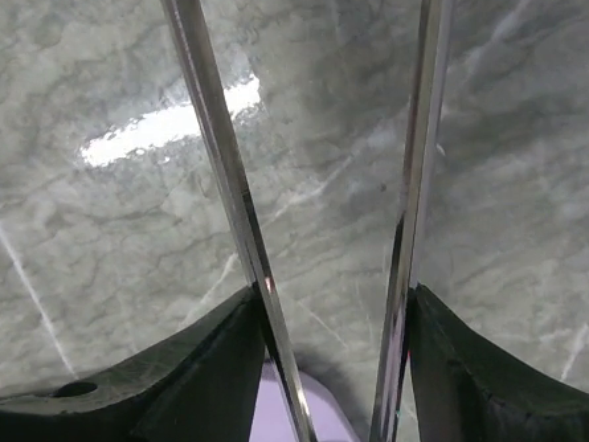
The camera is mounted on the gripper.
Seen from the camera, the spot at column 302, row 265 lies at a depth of 7.7 inches.
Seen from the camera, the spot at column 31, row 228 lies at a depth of 7.8 inches.
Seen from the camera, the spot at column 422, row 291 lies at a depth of 5.2 inches.
